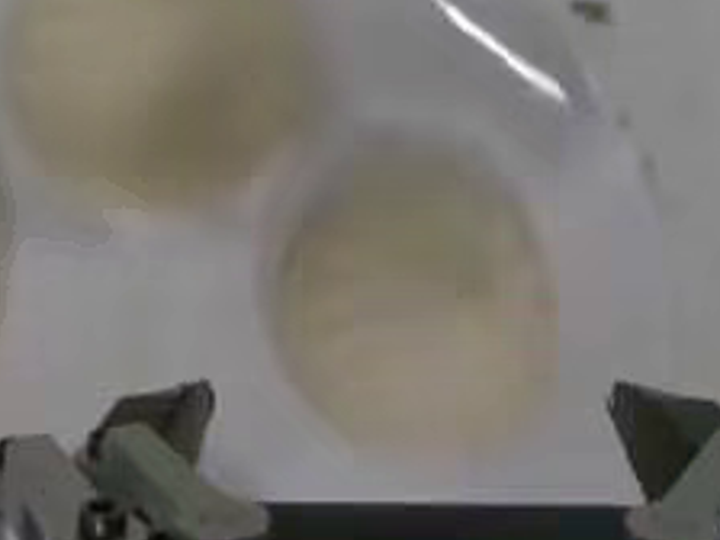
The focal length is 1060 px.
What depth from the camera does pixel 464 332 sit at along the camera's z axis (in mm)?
328

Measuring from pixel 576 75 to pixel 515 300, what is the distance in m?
0.076

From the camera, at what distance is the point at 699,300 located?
0.368 meters

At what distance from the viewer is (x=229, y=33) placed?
0.306 metres

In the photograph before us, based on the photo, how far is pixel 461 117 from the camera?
13.01 inches

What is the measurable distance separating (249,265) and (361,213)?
38 mm

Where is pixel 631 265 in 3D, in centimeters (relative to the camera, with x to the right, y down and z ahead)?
(9.0, -0.2, 35.0)

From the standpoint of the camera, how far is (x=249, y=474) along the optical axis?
0.303m

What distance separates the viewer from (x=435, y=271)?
1.071 ft

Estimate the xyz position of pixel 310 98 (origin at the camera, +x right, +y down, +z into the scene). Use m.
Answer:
(-0.015, -0.052, 0.315)

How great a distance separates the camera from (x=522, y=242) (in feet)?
1.104

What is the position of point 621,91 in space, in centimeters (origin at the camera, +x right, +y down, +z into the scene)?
(9.2, -6.3, 36.4)

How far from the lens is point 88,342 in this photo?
11.37 inches

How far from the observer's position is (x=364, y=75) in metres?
0.321
